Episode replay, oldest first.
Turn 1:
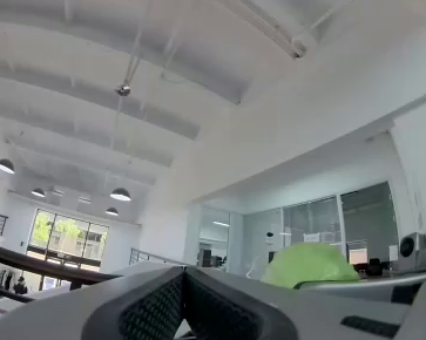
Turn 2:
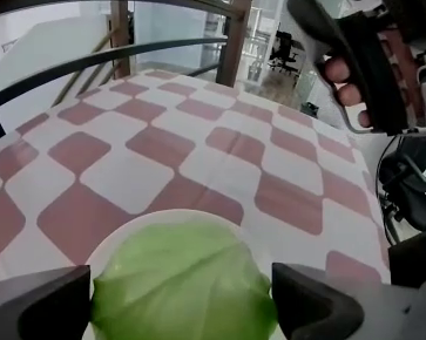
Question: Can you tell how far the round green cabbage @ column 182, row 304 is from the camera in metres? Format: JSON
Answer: {"estimate_m": 0.07}

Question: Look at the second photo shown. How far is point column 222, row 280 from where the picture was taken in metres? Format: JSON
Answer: {"estimate_m": 0.08}

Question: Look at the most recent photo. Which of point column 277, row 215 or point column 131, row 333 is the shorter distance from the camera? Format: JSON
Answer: {"estimate": "point column 131, row 333"}

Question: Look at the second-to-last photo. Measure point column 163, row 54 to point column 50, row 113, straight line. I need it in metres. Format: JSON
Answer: {"estimate_m": 3.35}

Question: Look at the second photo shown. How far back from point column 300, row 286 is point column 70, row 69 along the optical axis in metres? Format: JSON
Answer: {"estimate_m": 0.31}

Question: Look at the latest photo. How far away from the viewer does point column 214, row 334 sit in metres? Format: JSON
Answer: {"estimate_m": 0.06}

